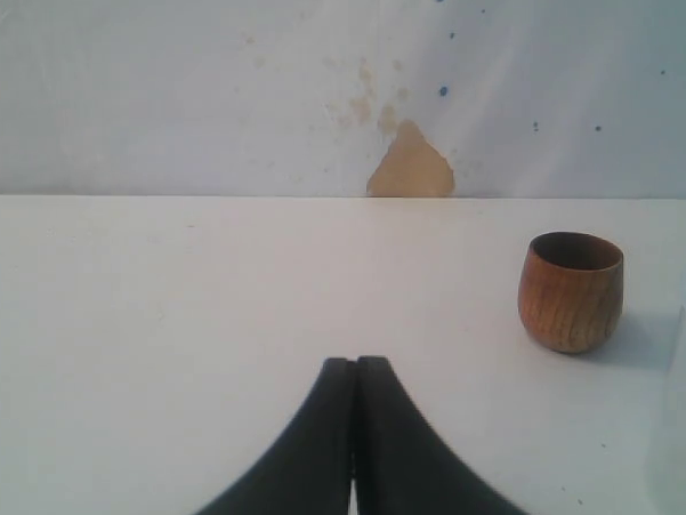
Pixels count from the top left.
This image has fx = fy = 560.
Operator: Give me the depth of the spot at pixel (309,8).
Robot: about 66.8 cm
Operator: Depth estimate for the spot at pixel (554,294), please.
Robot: about 40.5 cm
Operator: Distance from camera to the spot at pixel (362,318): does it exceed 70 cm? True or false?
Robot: false
